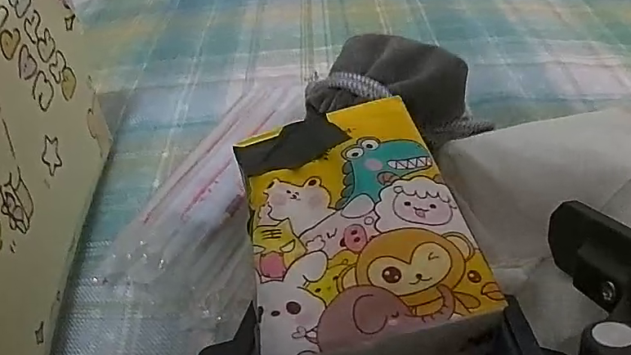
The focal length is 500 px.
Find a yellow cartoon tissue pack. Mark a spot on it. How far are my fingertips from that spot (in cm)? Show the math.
Where the fingertips would meet: pixel (380, 303), depth ≈ 13.1 cm
Yellow cartoon tissue pack: pixel (378, 285), depth ≈ 10.0 cm
Ahead = object depth − fingertip depth = 10.0 − 13.1 = -3.1 cm
Right of the fingertips ≈ -0.1 cm
Down from the fingertips ≈ -1.2 cm
Straight-line distance = √(ahead² + right² + down²) = √((-3.1)² + (-0.1)² + (-1.2)²) = 3.3 cm
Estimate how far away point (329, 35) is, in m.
0.28
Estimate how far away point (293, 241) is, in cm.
11.0
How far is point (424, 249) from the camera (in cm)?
10.6
